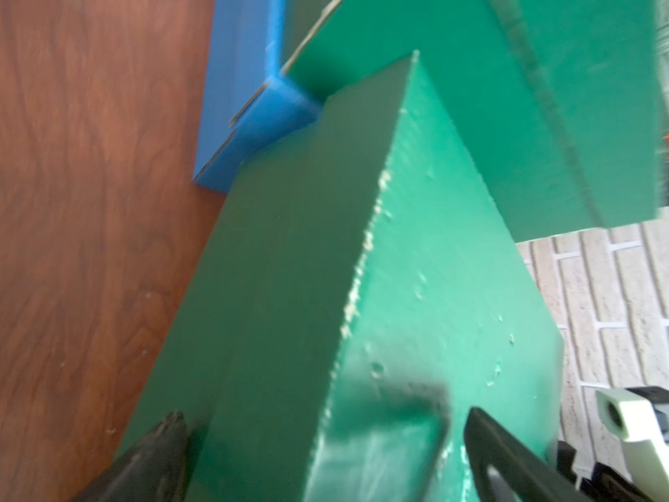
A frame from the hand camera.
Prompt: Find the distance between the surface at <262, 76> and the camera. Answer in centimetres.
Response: 12.4 cm

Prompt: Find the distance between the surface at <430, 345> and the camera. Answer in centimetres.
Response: 9.5 cm

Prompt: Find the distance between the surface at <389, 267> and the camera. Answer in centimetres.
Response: 8.1 cm

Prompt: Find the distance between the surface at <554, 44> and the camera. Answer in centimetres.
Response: 10.1 cm

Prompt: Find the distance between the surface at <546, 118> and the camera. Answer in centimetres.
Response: 13.1 cm

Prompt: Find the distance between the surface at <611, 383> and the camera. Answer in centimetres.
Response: 55.2 cm

